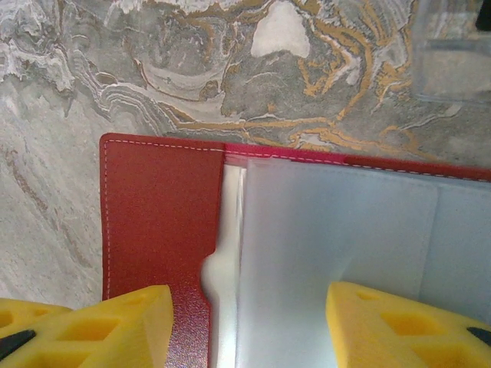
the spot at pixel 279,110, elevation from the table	0.0 cm.
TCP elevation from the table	2.0 cm.
